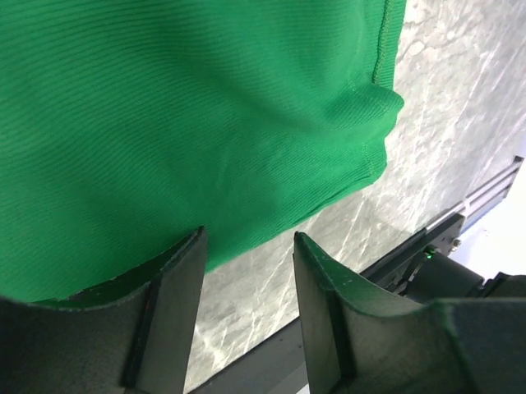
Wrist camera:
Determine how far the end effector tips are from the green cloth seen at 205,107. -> roughly 61 millimeters
